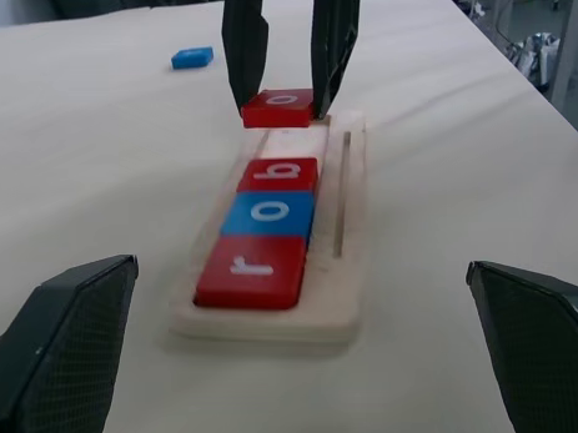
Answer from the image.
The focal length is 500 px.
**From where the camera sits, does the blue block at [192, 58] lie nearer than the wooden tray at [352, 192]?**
No

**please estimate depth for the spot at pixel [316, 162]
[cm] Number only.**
20.0

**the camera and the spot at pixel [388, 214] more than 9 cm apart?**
Yes

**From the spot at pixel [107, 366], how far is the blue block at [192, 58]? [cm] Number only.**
34.1

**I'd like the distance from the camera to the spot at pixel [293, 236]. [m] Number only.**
0.162

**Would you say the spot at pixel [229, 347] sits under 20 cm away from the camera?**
Yes

